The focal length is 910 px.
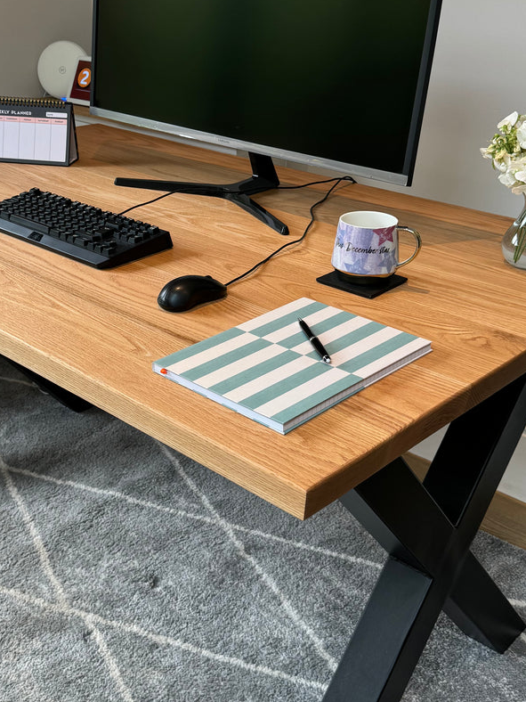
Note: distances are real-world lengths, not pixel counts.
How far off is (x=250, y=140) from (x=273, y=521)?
32.2 inches

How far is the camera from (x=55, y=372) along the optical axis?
1.12 meters

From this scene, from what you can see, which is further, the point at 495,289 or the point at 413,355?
the point at 495,289

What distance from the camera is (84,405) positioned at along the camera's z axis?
7.76 feet

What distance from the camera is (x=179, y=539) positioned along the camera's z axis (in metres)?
1.90

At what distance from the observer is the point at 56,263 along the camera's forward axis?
4.59 feet

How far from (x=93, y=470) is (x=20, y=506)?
199 mm

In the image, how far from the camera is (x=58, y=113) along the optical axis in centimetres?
191

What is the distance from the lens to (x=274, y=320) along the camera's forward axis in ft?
4.02

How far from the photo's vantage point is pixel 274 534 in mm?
1943

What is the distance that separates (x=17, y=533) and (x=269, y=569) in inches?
20.7

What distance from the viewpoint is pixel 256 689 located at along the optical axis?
5.13ft

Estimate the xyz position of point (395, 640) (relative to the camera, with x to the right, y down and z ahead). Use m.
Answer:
(0.18, 0.39, 1.28)

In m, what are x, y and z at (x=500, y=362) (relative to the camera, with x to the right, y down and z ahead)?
(0.29, 0.01, 1.15)

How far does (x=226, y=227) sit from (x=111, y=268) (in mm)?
275

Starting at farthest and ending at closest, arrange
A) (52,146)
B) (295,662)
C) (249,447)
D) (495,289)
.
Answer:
1. (52,146)
2. (295,662)
3. (495,289)
4. (249,447)

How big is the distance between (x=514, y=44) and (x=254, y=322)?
0.99 m

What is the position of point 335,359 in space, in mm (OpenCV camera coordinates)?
(87, 9, 1130)

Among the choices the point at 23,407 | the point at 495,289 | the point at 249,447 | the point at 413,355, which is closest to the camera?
the point at 249,447

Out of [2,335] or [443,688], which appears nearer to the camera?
[2,335]

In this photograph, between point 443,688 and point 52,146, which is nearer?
point 443,688

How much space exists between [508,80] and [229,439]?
47.9 inches

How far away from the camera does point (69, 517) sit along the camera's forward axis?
195 cm
